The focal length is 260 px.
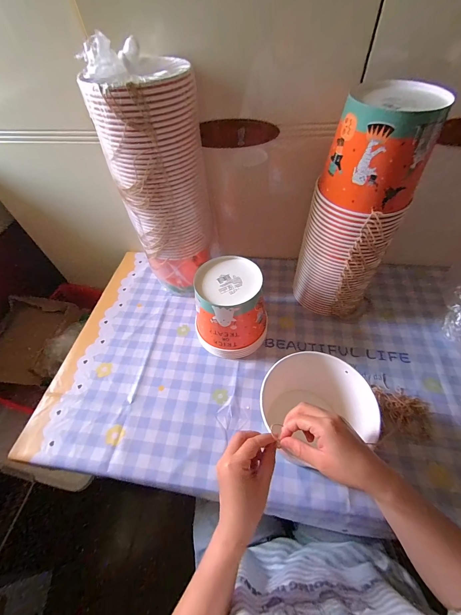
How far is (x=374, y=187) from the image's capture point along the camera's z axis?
38.3 cm

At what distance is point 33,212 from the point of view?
886 mm

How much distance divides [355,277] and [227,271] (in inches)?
10.11

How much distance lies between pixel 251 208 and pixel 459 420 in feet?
2.553

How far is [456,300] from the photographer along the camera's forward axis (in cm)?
52.4

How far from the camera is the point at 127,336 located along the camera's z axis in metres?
0.626

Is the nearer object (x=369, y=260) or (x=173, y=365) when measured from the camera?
(x=369, y=260)

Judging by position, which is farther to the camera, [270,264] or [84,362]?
[270,264]

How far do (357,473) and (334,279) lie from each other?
1.192ft

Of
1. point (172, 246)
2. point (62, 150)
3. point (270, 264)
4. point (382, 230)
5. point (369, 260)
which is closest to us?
point (382, 230)

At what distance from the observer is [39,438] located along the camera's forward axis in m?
0.492

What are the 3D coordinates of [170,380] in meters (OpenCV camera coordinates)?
(-0.128, 0.156, 0.550)

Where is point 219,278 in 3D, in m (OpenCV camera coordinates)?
(-0.023, -0.058, 0.507)

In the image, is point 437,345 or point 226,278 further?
point 437,345

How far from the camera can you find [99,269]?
3.746 feet

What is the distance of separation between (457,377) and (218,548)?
0.553m

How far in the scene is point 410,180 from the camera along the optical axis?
382 millimetres

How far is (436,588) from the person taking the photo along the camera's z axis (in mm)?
295

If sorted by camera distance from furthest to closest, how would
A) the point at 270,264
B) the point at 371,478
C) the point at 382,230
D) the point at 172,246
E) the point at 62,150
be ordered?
the point at 62,150 > the point at 270,264 > the point at 172,246 > the point at 382,230 > the point at 371,478

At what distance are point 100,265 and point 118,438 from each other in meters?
0.865

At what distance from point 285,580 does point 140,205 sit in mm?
637

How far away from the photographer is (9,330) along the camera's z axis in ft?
2.994

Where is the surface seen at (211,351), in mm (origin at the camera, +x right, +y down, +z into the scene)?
(-44, 102, 587)
